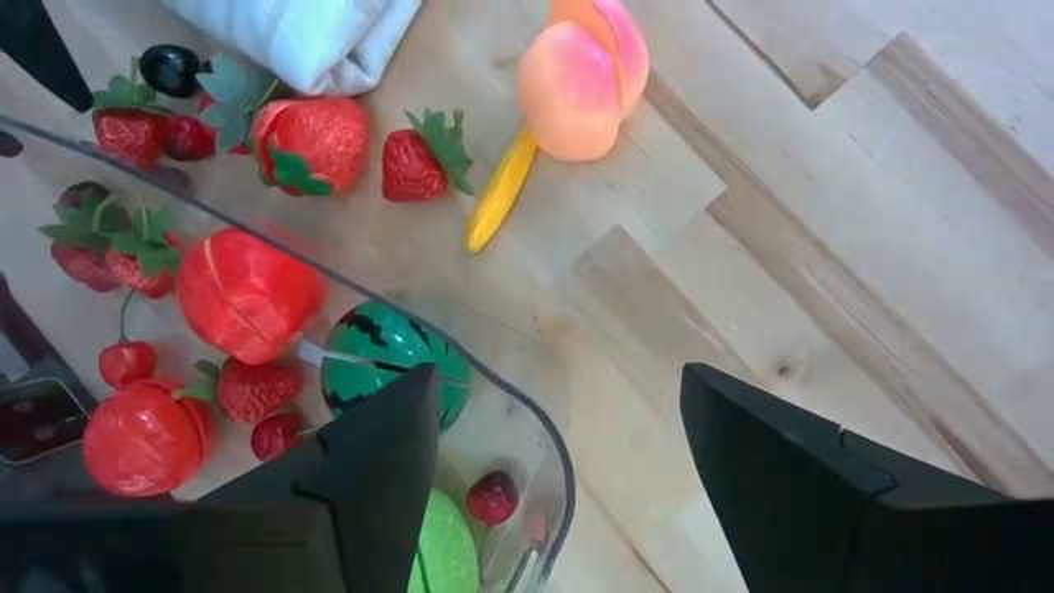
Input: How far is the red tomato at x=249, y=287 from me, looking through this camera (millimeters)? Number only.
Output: 208
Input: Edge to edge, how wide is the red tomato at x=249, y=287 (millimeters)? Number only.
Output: 54
